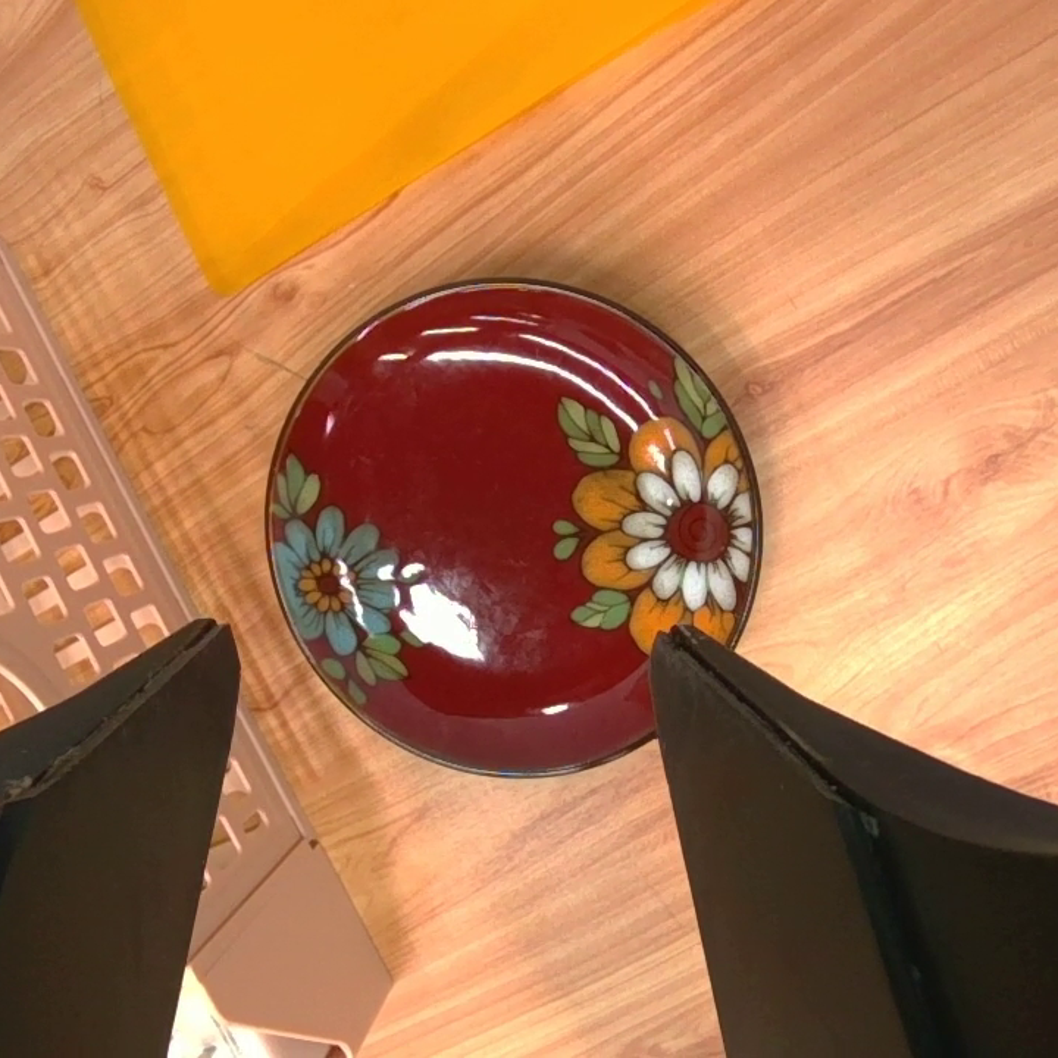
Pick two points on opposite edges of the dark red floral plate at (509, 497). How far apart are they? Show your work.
Actual size ≈ 15.8 cm
Edge pixels: (350, 705), (669, 340)
Size in pixels = √((669 - 350)² + (705 - 340)²) = 485 px
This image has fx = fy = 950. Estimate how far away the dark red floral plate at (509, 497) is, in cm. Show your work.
Distance from the camera = focal length × actual size / size in pixels = 950 × 15.8 / 485 = 30.9 cm
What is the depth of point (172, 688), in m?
0.12
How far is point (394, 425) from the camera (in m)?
0.31
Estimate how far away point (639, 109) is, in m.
0.29
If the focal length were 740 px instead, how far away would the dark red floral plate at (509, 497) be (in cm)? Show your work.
Distance from the camera = focal length × actual size / size in pixels = 740 × 15.8 / 485 = 24.1 cm
